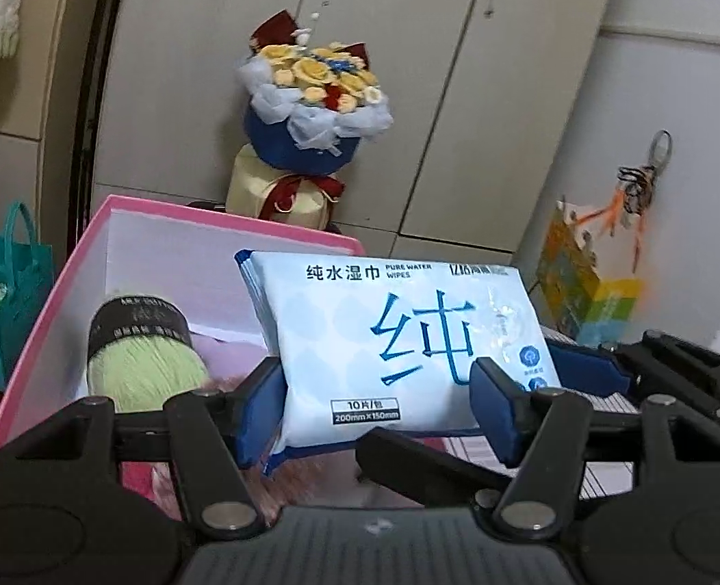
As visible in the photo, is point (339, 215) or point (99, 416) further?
point (339, 215)

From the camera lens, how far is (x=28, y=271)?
34.41 inches

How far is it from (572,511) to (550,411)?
3.5 cm

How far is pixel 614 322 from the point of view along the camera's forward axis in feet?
2.92

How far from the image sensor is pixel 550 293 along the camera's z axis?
1.03 m

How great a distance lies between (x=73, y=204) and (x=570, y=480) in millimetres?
1226

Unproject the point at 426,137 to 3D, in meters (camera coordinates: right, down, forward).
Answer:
(0.146, -0.342, 1.093)

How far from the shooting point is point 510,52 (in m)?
1.02

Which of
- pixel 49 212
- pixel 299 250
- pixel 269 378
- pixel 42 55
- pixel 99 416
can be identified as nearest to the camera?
pixel 99 416

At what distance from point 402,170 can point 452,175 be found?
127mm

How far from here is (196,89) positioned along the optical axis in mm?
924

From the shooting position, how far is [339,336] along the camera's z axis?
6.39 inches

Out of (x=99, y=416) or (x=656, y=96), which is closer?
(x=99, y=416)

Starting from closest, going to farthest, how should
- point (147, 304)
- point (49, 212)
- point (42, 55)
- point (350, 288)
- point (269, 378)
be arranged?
point (269, 378), point (350, 288), point (147, 304), point (42, 55), point (49, 212)

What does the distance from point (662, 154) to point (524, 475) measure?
3.359 feet

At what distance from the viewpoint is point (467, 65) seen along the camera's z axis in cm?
102.2

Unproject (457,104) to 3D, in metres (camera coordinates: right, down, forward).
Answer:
(0.216, -0.415, 1.066)

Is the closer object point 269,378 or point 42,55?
point 269,378

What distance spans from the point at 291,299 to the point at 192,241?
25.0cm

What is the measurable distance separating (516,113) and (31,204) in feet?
3.93

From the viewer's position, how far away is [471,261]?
4.292ft

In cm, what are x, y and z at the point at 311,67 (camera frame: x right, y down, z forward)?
(-7.7, -34.9, 74.0)

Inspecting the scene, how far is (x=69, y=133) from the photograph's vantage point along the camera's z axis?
3.572ft
